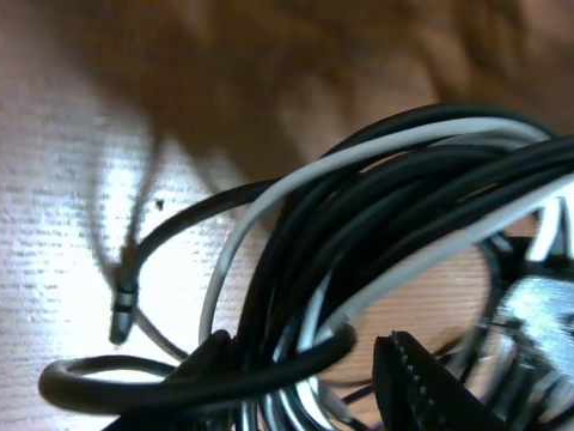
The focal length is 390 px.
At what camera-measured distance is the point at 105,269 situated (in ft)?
0.419

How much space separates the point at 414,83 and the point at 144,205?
95 millimetres

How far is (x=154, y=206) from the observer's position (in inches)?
4.79

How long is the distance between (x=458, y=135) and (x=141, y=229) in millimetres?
95

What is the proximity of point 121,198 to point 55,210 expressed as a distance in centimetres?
1.7

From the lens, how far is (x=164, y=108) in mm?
108

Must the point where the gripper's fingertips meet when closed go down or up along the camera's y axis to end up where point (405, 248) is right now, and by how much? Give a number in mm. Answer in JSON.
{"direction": "up", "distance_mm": 27}

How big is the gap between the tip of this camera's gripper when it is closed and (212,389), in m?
0.034

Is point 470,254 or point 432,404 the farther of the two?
point 470,254

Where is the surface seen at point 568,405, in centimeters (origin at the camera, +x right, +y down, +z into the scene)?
(7.8, 5.3, 10.1)

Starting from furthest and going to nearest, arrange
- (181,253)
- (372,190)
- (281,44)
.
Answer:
(181,253)
(281,44)
(372,190)

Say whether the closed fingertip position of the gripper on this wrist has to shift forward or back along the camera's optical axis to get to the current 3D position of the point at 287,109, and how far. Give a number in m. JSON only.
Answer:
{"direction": "forward", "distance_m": 0.023}

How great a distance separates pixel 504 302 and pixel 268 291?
61 mm

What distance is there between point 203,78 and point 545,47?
0.123m

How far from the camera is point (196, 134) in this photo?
0.114 m

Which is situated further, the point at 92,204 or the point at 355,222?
the point at 92,204

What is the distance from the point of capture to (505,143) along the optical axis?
85mm

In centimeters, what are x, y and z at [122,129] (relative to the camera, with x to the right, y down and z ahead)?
(-4.4, -2.3, 10.8)

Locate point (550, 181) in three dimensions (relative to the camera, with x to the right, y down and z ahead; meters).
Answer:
(0.059, -0.008, 0.082)

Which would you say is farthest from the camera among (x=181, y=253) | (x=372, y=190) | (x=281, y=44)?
(x=181, y=253)

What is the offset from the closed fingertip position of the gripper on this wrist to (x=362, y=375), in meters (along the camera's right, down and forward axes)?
(0.034, 0.050, 0.107)

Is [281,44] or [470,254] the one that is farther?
[470,254]

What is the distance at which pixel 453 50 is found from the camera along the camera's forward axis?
0.125 meters

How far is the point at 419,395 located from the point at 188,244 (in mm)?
90

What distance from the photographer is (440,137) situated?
85mm

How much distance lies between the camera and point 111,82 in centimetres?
10.1

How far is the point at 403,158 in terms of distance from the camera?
0.274 ft
